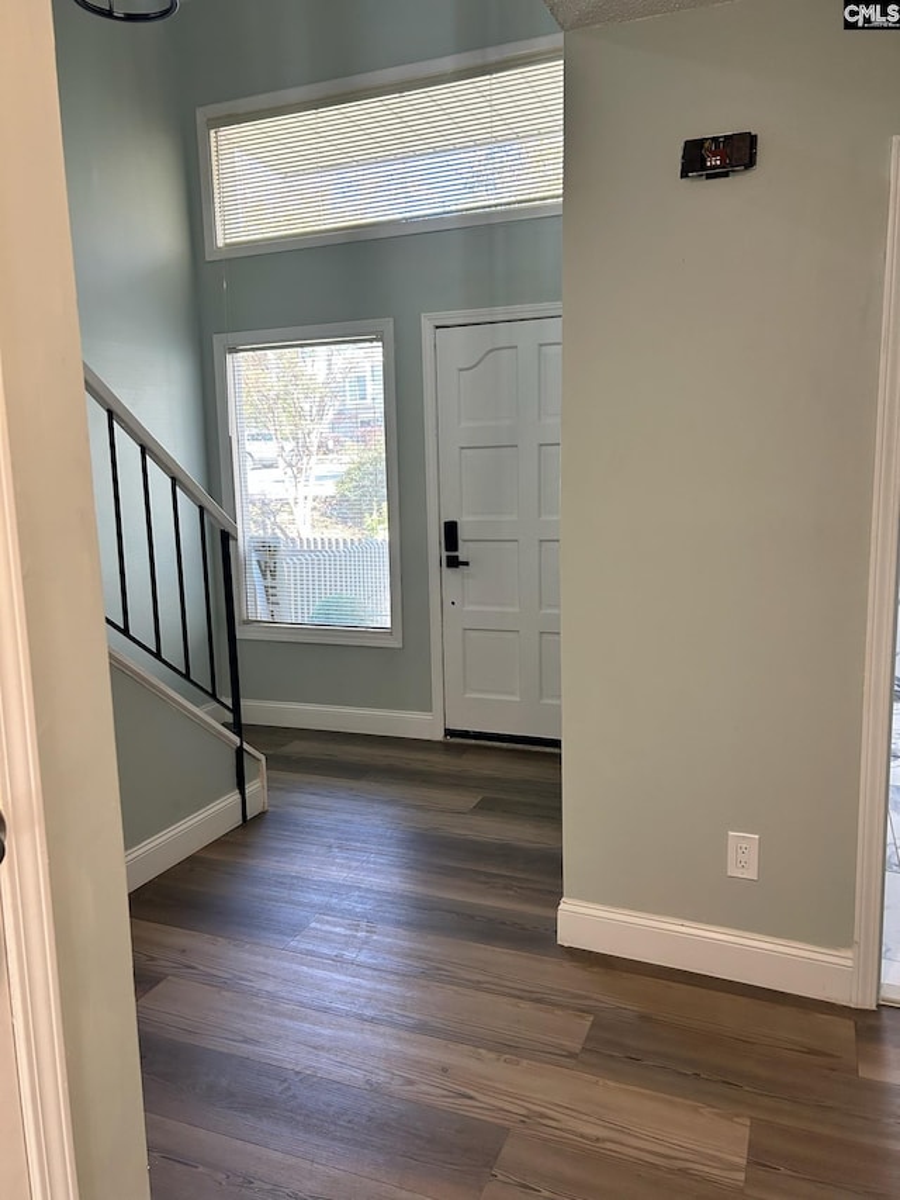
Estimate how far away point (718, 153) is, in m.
2.193
